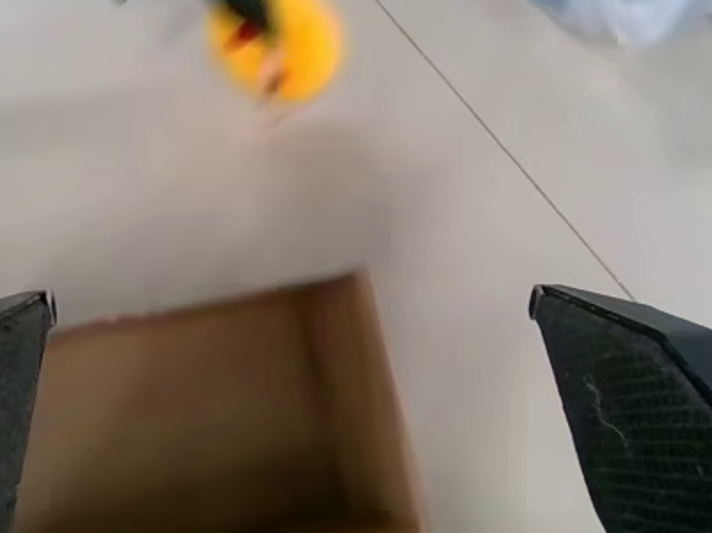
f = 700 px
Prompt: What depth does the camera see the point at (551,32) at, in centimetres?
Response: It's roughly 55.9 centimetres from the lens.

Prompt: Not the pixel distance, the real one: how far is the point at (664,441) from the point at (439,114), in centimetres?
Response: It comes to 40.2 centimetres.

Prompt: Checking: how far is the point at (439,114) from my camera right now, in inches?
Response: 18.1 inches from the camera.

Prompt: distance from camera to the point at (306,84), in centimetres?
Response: The point at (306,84) sits about 36.8 centimetres away.

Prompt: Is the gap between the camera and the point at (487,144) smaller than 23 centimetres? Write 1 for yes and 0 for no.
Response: 0

